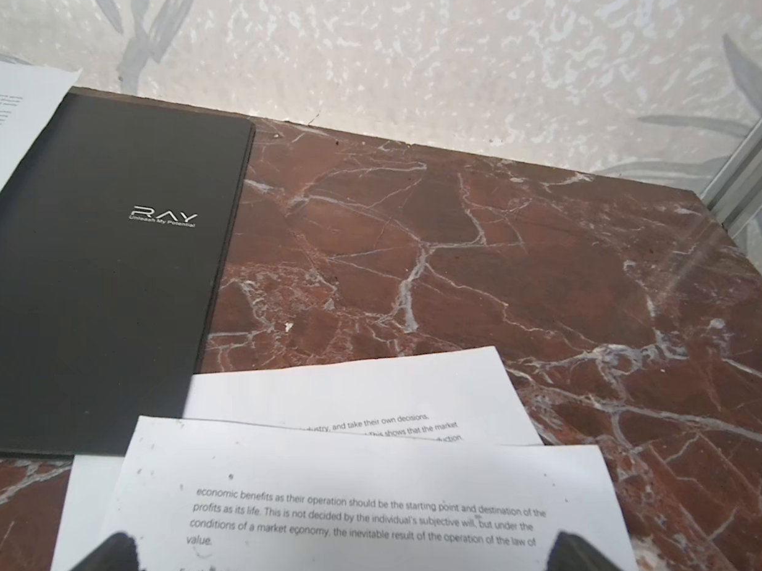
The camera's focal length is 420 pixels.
**How far to the left or right of where the gripper is pointing is the black cover at (52, 341), in cm? Format: JSON Count right as positive.**
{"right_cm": -14.0}

**How far past the fingertips, in the pointing direction, is the black cover at (52, 341), in cm? Format: JSON**
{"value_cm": 12.0}

